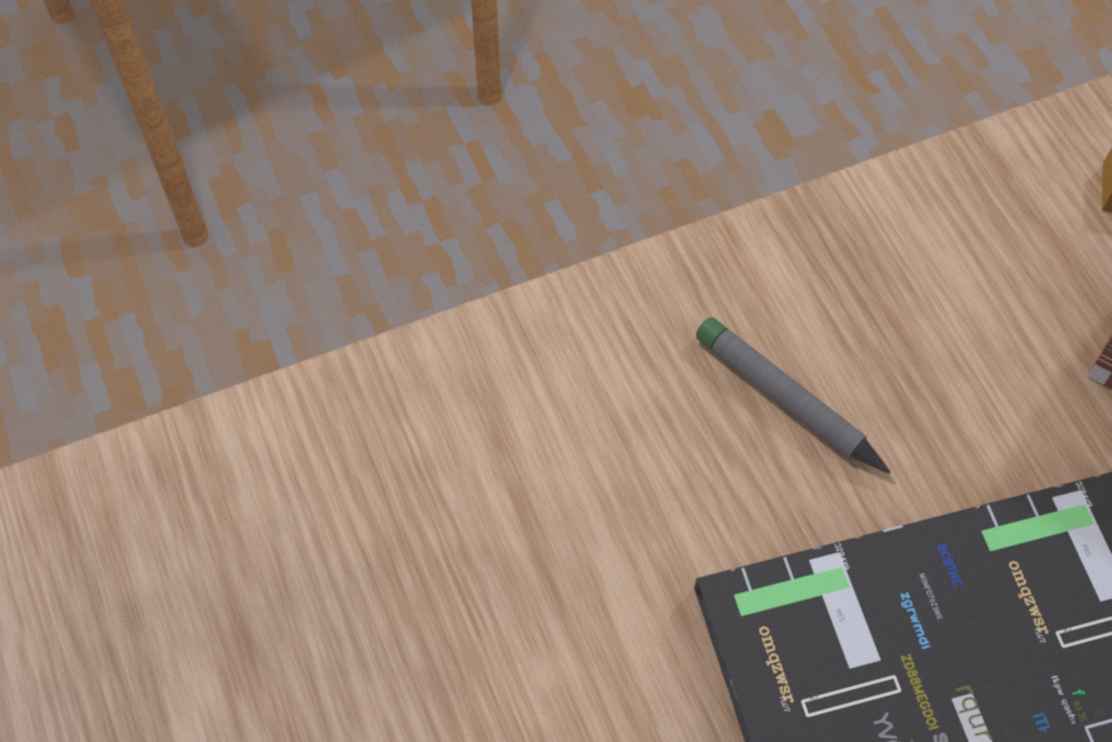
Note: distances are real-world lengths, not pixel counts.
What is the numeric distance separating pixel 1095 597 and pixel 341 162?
134.1cm

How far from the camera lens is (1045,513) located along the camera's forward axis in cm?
51.7

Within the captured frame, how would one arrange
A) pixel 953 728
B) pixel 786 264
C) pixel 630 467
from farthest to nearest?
1. pixel 786 264
2. pixel 630 467
3. pixel 953 728

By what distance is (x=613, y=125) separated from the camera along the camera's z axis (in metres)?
1.76

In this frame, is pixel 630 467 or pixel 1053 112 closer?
pixel 630 467

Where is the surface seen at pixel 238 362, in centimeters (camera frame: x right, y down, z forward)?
(-33.8, -0.9, 160.8)

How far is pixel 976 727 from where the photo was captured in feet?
1.58

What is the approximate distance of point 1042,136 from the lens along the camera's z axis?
1.995 ft

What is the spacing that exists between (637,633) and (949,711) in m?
0.10

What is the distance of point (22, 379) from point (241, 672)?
1.19m

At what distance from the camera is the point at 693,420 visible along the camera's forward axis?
546mm

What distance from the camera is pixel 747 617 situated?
499mm

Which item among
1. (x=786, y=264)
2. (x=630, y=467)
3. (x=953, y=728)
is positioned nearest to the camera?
(x=953, y=728)

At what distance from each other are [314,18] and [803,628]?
1485 millimetres

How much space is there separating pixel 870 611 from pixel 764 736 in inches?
2.21

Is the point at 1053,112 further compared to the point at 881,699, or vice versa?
the point at 1053,112

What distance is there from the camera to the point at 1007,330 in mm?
564

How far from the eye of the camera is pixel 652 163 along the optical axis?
1734 millimetres

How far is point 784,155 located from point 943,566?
4.197 feet

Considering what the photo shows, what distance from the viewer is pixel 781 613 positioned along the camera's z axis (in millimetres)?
499

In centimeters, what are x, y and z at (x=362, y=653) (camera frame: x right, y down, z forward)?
(-6.5, 9.4, 50.4)

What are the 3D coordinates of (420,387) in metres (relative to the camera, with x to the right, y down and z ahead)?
(-0.050, 0.006, 0.553)
